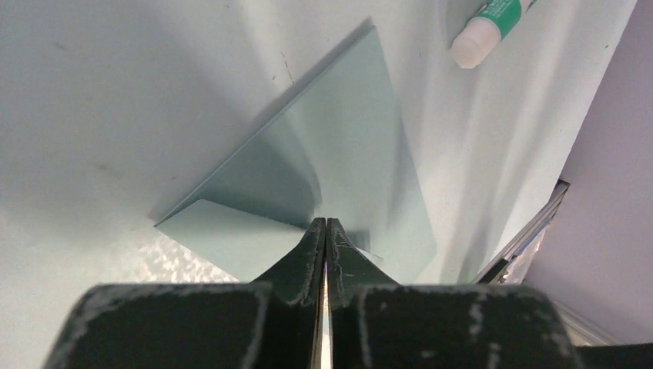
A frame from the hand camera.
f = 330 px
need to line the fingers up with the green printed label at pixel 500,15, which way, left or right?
Right.
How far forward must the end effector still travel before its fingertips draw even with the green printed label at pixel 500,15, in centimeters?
Approximately 9.1 cm.
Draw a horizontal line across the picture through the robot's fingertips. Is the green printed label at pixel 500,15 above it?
Yes.
